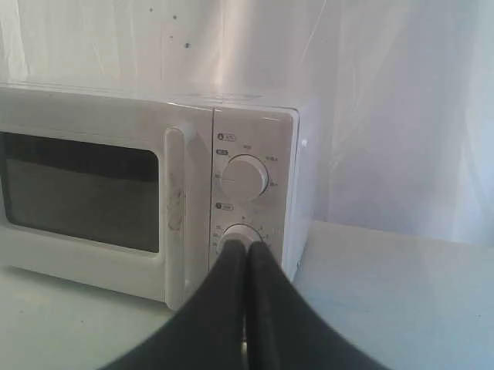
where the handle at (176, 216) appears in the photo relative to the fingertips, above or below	above
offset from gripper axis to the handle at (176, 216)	left 7 cm, down 11 cm
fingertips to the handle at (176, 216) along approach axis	24 cm
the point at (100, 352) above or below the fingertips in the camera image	below
